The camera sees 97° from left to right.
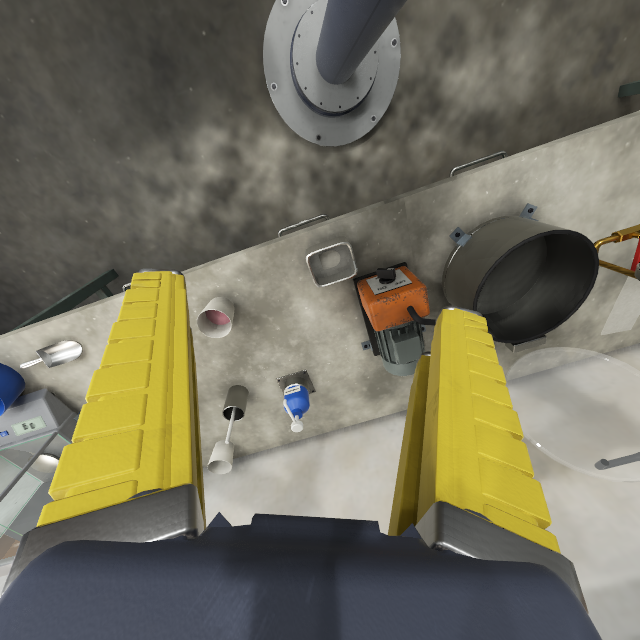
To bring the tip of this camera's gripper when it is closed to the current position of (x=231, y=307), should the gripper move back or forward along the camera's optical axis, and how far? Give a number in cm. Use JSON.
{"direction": "forward", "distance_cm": 55.6}

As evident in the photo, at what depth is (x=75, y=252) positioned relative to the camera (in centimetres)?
140.3

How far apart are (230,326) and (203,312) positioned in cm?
7.4

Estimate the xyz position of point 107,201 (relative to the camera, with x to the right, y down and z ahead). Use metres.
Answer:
(-0.992, -0.553, 1.302)

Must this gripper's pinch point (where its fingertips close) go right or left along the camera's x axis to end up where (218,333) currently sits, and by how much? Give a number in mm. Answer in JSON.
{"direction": "left", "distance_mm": 248}

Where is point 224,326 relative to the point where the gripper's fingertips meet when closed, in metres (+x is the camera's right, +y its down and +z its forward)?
(-0.241, 0.015, 0.567)

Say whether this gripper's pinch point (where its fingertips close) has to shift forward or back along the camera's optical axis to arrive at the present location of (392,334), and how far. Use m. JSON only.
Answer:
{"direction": "forward", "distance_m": 0.518}

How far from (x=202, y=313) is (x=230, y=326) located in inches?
2.86

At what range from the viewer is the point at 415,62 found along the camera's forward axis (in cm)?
114.6

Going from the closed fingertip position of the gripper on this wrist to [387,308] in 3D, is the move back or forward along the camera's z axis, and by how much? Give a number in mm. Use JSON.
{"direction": "forward", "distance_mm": 452}

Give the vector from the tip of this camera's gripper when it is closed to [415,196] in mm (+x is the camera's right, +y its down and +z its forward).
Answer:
(220, -281, 484)

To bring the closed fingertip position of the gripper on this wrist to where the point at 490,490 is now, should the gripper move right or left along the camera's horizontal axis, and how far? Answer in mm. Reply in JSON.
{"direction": "right", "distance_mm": 41}

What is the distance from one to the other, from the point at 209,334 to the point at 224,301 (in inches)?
3.49

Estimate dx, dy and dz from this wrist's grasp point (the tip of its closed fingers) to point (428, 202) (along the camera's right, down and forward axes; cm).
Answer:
(25.3, -27.2, 49.3)

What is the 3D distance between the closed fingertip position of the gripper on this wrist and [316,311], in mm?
612

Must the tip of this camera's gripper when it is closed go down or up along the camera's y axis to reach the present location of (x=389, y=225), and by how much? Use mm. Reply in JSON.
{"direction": "up", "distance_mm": 225}

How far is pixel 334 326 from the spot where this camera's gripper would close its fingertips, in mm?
643

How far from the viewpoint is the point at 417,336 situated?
636mm

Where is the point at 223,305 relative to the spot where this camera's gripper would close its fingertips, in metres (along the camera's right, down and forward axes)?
(-0.230, -0.037, 0.528)

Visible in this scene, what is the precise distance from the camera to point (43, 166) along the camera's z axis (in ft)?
3.979
